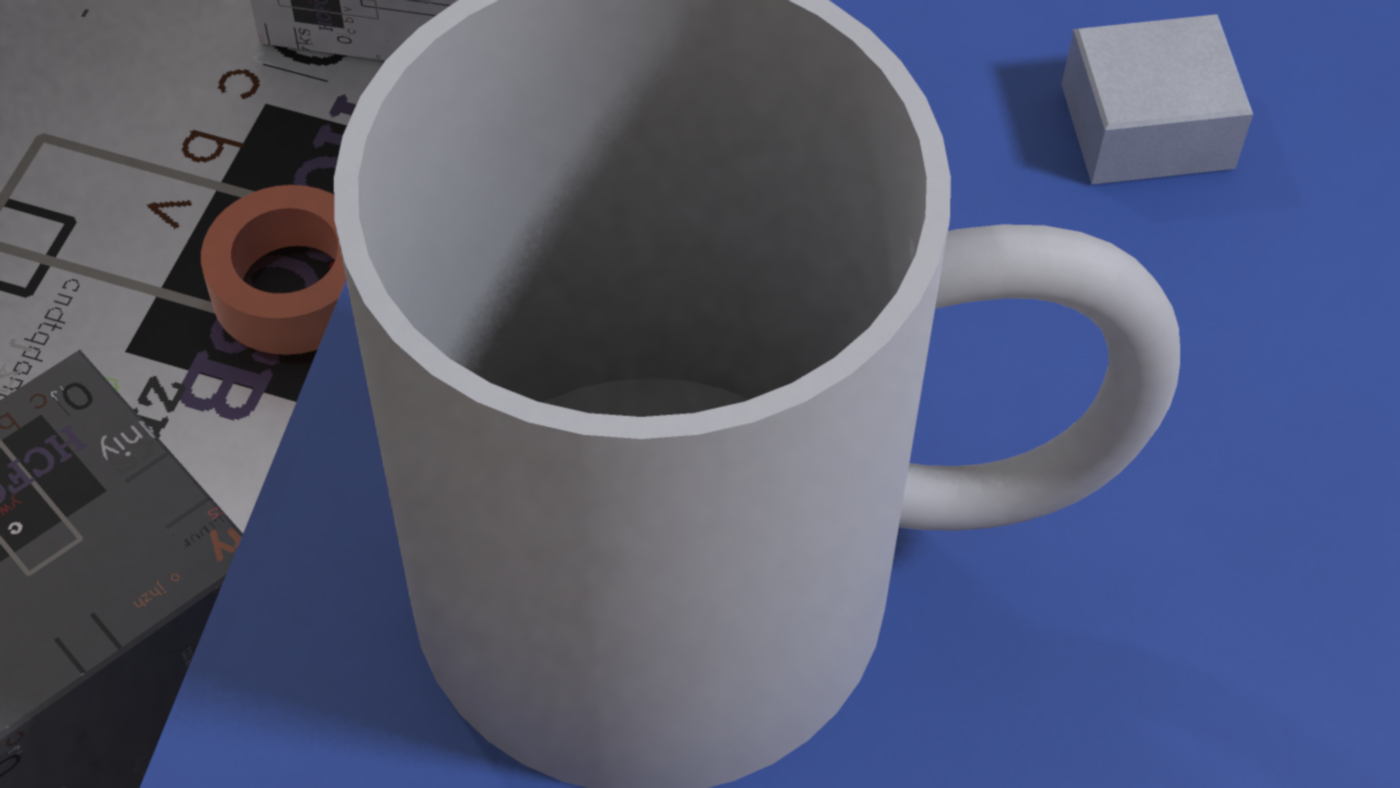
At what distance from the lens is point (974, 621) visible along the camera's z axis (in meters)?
0.370

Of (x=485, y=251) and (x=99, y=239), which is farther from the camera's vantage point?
(x=99, y=239)

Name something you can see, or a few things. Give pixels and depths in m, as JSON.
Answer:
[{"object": "block", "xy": [1155, 99], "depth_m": 0.408}]

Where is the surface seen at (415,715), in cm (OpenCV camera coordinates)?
(-4.4, 5.0, 36.0)

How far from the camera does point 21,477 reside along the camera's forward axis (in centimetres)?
42.4

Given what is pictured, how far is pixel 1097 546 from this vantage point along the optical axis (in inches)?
14.86

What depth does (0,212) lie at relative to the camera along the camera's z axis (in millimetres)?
723

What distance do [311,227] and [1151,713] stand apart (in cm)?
40.8

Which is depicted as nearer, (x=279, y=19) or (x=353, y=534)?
(x=353, y=534)

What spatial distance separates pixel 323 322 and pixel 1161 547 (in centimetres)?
36.5

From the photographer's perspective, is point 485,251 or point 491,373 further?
point 491,373

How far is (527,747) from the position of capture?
34.9 centimetres

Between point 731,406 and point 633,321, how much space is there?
108mm

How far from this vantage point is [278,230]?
2.327ft

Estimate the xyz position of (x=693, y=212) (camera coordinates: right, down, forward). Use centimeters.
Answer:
(-0.1, -2.8, 35.0)

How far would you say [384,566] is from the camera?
374 millimetres

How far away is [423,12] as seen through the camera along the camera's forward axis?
73.5 cm

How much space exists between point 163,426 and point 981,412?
355 millimetres
